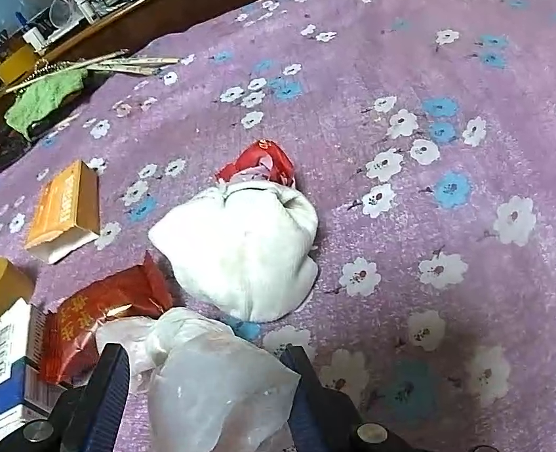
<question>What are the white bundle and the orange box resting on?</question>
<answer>A purple flowered cloth</answer>
<question>Looking at this photo, what's the depth of the red snack packet located at (104,316)?</question>
<answer>17.2 centimetres</answer>
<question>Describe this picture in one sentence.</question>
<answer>A dark gripper is at a crumpled, whitish plastic item above a purple flowered cloth, with a white bundle, red packets, an orange box and other small items around it.</answer>
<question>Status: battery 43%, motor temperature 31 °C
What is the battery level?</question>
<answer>43%</answer>
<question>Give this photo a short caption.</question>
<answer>Small items on a flowered cloth</answer>
